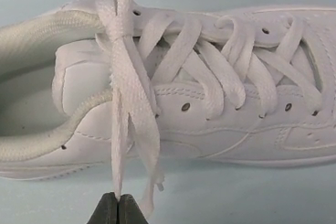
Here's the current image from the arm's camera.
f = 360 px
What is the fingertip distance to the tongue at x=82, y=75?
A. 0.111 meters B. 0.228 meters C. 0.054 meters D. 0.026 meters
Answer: C
